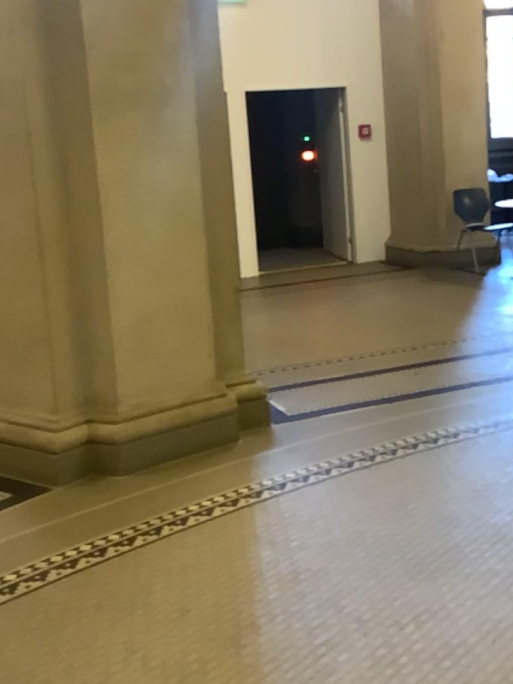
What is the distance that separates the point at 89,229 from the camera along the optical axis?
4.73 m

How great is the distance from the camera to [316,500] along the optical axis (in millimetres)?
4234

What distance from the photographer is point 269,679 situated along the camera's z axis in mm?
2931

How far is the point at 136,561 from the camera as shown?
12.5 ft

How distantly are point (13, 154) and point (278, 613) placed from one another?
8.39 feet

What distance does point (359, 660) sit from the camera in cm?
298

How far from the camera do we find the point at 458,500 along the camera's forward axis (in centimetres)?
408

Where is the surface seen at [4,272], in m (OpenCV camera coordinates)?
(-1.21, -0.34, 4.89)

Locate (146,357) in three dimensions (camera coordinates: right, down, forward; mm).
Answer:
(-530, 72, 4902)

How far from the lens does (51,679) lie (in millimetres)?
3044

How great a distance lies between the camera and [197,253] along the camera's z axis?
4.99 metres

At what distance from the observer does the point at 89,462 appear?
483 centimetres

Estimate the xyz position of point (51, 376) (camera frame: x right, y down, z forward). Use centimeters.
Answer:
(-96, 16, 481)
